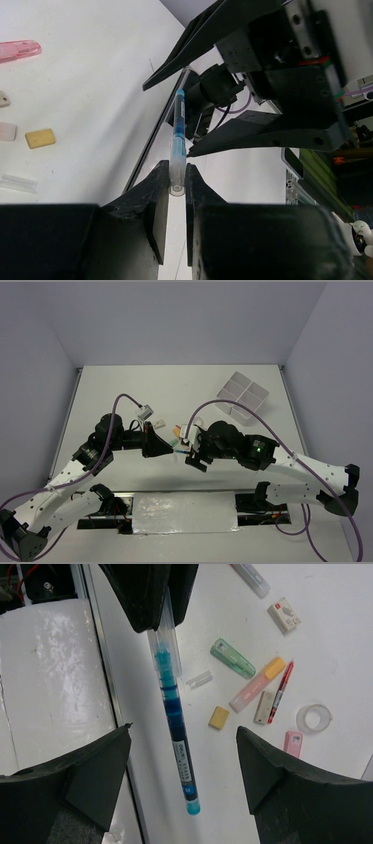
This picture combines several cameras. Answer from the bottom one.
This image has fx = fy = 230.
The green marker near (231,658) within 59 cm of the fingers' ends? Yes
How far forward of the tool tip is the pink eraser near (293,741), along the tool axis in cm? 11.4 cm
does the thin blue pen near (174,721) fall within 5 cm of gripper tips Yes
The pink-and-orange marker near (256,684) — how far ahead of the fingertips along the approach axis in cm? 18.4 cm
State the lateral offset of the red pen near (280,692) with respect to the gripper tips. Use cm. Right by 15.5 cm
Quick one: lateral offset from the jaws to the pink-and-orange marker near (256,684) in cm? Right by 11.1 cm
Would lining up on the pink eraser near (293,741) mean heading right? Yes
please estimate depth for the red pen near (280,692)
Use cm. 38.6 cm
